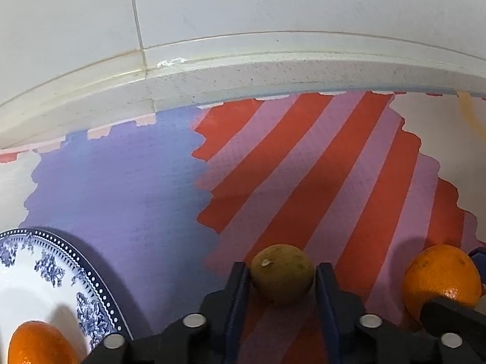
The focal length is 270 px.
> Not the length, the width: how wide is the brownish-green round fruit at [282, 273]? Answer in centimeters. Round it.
3 centimeters
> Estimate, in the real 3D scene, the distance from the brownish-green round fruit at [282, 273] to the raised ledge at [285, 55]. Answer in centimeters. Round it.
17 centimeters
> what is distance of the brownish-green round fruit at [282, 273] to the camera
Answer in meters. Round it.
0.11 meters
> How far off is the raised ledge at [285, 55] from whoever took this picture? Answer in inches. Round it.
8 inches
